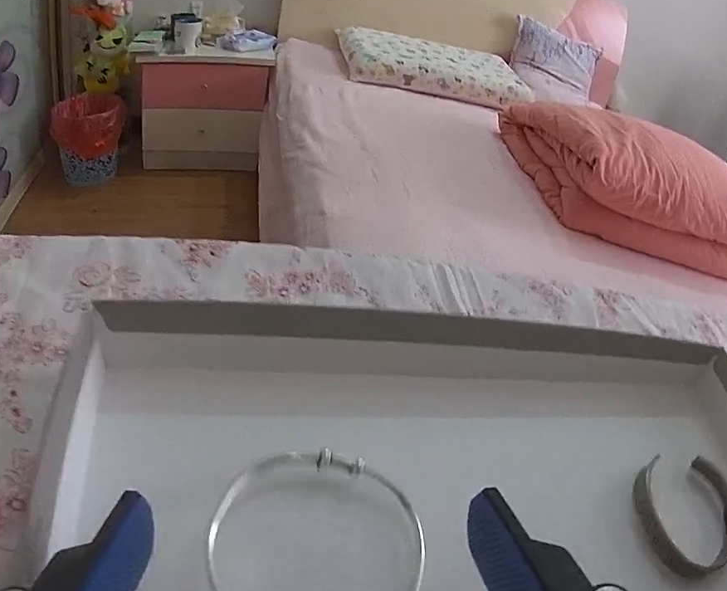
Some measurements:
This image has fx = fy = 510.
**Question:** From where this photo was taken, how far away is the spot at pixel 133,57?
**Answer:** Approx. 148.3 cm.

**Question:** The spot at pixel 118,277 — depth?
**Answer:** Approx. 22.6 cm.

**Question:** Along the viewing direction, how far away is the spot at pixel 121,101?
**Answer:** Approx. 158.6 cm.

